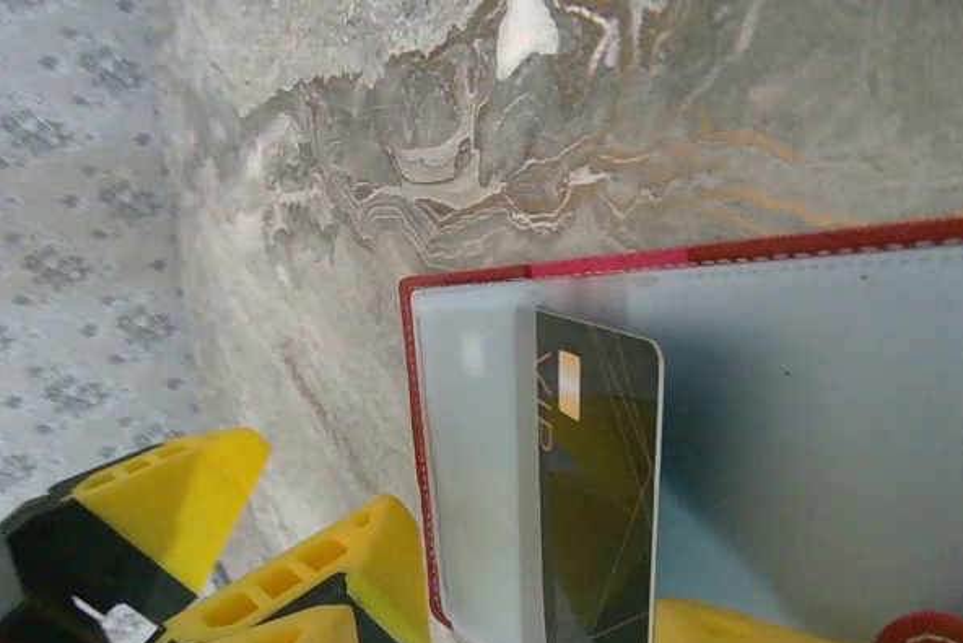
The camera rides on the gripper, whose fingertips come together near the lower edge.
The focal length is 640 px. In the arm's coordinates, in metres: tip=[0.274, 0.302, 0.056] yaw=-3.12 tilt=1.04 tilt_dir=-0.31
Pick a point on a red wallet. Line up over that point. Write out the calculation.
Red wallet: pixel (835, 407)
Spot straight below the gripper: (603, 597)
Offset right in the picture ≈ 0.028 m
Offset up in the picture ≈ 0.034 m
Picture right, in the arm's axes = (cos(yaw), sin(yaw)) = (cos(-3.12), sin(-3.12)) = (-1.000, -0.022)
Picture up, in the arm's axes = (-sin(yaw), cos(yaw)) = (0.022, -1.000)
Move = offset right × picture right + offset up × picture up = 0.028 × (-1.000, -0.022) + 0.034 × (0.022, -1.000) = (-0.027, -0.035) m
Target = tip + move = (0.274, 0.302) + (-0.027, -0.035) = (0.247, 0.267) m
Distance to move = √((-0.027)² + (-0.035)²) = 0.044 m
Lined up to begin with (within 0.02 m)? 0.044 ≥ 0.02, so no
